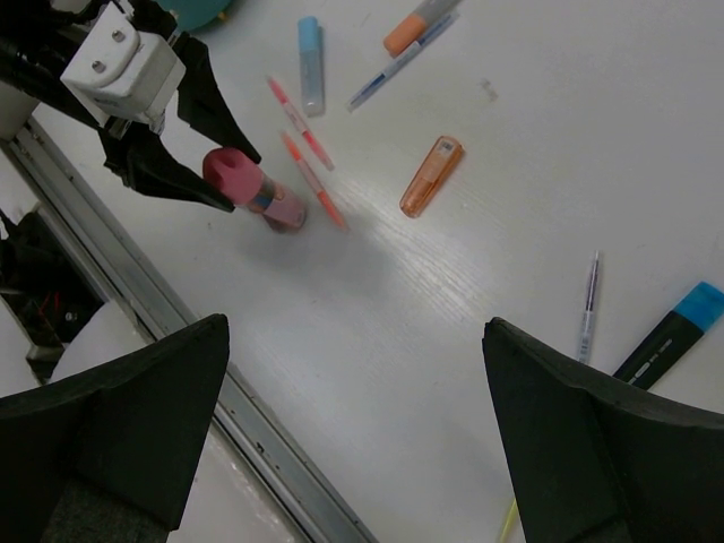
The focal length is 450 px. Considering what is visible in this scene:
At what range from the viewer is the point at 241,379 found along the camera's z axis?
46.2 centimetres

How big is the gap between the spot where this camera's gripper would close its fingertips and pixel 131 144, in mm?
226

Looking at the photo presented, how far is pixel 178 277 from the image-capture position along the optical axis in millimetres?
512

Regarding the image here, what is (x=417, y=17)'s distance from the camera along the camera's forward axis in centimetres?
46.8

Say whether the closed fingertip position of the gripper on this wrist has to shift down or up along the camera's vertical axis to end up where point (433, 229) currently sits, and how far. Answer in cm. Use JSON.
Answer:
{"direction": "up", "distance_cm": 5.7}

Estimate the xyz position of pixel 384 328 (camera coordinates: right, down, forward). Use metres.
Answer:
(0.012, 0.058, 0.425)

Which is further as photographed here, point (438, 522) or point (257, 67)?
point (257, 67)

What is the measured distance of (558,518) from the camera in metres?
0.088

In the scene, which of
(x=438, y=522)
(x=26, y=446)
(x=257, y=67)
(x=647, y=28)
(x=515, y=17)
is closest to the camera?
(x=26, y=446)

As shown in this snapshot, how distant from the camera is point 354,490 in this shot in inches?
15.87

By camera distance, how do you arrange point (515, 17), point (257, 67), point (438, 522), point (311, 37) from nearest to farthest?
point (438, 522)
point (515, 17)
point (311, 37)
point (257, 67)

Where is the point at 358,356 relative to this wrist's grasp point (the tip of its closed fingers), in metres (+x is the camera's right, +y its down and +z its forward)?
(-0.007, 0.066, 0.278)

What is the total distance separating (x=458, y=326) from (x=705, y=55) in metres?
0.320

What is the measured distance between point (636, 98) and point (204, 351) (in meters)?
0.429

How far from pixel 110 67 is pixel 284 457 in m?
0.358

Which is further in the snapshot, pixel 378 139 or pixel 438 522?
pixel 378 139

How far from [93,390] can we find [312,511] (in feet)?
1.276

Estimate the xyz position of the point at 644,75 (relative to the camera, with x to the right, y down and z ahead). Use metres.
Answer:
(0.246, -0.174, 0.396)

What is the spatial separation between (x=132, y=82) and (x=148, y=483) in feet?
0.670

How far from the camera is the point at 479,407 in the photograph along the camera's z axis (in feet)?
1.260

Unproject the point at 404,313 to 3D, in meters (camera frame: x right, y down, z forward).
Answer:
(0.031, 0.043, 0.421)

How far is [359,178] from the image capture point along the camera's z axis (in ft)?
1.525

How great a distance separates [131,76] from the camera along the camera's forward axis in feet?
0.734

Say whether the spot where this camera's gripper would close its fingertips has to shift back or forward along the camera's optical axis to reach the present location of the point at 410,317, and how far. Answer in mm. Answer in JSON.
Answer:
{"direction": "forward", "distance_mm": 270}

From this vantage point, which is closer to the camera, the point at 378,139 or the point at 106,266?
the point at 378,139

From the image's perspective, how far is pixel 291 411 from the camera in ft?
1.436

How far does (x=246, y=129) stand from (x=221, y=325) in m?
0.435
